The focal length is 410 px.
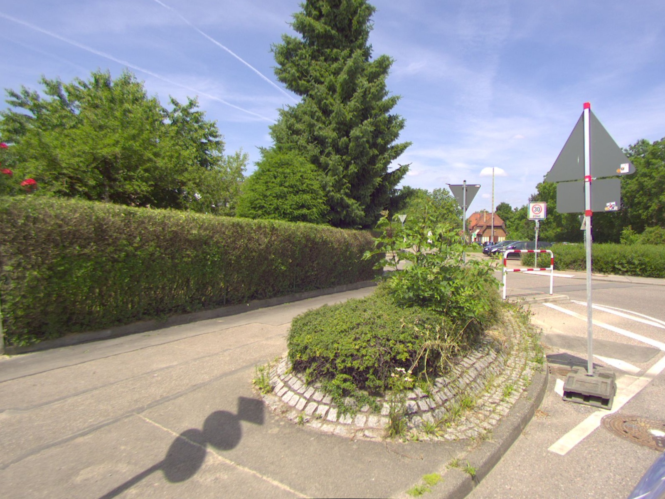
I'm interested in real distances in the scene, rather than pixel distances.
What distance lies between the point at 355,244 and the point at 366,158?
7.49 feet

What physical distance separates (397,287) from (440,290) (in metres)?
0.44

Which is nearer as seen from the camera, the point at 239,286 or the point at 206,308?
the point at 206,308

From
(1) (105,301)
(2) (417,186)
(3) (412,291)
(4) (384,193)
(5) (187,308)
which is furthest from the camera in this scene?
(2) (417,186)

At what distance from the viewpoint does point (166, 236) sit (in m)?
6.17

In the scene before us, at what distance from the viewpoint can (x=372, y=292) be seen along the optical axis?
16.6 ft

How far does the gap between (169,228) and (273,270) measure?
2657mm

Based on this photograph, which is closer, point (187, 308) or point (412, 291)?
point (412, 291)

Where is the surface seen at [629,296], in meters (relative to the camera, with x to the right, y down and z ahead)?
(9.01, 1.36, 12.23)

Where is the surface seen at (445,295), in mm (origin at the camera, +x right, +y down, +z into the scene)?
(1262, 486, 4565)

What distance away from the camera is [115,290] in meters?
5.72

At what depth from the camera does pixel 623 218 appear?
56446 millimetres

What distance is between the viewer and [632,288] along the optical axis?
1427cm

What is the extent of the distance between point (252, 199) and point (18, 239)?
18.4ft

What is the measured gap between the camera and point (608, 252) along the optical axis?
1938 centimetres

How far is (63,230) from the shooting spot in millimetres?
5014

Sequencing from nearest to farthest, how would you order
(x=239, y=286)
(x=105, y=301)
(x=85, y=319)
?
(x=85, y=319) → (x=105, y=301) → (x=239, y=286)

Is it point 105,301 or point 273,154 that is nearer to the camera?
point 105,301

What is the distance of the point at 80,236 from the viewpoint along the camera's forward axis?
17.1ft

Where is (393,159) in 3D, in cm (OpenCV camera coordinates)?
(213, -304, 1430)

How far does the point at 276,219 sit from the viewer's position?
9800 millimetres

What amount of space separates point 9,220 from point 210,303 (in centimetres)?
310

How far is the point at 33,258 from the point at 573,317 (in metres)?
9.43
